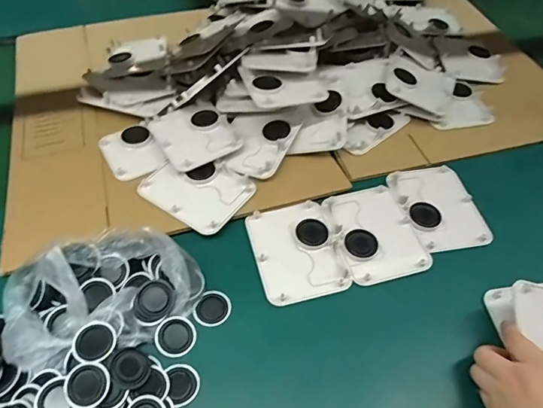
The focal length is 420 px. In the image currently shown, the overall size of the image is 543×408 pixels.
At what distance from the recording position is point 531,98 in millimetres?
651

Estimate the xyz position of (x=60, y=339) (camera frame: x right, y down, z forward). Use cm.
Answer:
(-19.9, 12.7, 39.9)

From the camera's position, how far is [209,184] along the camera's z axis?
0.533m

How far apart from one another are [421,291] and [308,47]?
1.144 feet

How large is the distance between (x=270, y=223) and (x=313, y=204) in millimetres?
60

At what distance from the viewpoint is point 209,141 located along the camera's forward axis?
0.564 meters

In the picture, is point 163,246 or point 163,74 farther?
point 163,74

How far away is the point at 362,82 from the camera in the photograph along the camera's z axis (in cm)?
63.3

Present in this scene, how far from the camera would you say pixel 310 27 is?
25.44 inches

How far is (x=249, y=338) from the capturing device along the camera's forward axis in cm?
43.2

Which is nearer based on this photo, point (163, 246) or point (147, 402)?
point (147, 402)

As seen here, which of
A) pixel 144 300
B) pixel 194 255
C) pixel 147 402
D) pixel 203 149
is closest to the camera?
pixel 147 402

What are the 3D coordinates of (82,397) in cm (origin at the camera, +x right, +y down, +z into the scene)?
(-16.7, 17.1, 37.4)

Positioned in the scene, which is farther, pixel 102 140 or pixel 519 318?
pixel 102 140

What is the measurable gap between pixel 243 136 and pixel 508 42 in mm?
524

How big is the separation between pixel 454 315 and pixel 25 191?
0.532 meters

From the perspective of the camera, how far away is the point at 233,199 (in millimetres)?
521

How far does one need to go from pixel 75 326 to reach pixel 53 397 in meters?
0.063

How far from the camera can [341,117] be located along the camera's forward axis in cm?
57.8

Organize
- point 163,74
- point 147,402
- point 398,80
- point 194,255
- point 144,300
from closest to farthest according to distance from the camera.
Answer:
point 147,402
point 144,300
point 194,255
point 398,80
point 163,74

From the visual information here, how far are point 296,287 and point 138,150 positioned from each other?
0.947 ft

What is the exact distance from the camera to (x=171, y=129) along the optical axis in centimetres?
58.6

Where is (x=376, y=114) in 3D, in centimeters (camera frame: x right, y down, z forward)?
(15.4, -13.0, 61.9)
